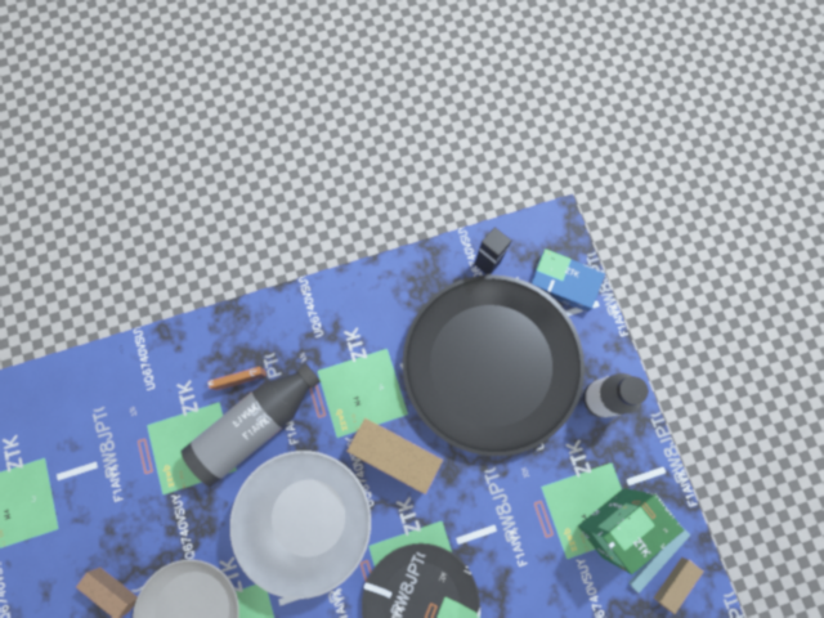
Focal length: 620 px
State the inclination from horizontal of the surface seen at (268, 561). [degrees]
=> 52 degrees
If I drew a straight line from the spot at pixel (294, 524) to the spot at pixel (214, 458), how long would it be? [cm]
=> 12.4 cm
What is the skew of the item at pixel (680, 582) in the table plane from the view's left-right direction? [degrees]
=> 50 degrees
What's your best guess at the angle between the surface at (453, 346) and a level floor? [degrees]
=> 0 degrees
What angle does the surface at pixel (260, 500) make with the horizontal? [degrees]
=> 49 degrees
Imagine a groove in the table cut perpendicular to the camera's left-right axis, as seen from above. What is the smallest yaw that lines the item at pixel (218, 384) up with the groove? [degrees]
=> 73 degrees
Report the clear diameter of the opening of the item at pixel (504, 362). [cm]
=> 21.2 cm
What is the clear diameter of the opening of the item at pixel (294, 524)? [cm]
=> 15.0 cm
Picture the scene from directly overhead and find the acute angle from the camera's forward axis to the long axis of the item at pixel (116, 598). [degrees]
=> 56 degrees
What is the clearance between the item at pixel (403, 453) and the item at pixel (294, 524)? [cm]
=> 1.4 cm
